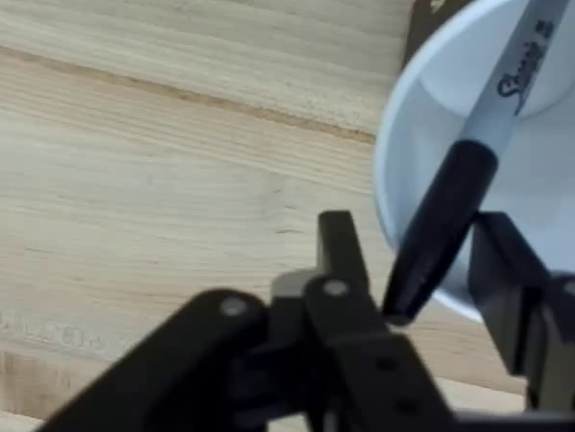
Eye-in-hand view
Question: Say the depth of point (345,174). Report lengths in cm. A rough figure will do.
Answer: Approx. 28 cm.

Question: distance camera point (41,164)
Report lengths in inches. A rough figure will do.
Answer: Approx. 11 in.

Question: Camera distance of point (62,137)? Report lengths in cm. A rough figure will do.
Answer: Approx. 28 cm.

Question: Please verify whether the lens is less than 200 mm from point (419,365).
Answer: Yes.

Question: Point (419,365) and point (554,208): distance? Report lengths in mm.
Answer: Approx. 124 mm.

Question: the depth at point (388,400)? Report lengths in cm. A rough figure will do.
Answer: Approx. 9 cm.

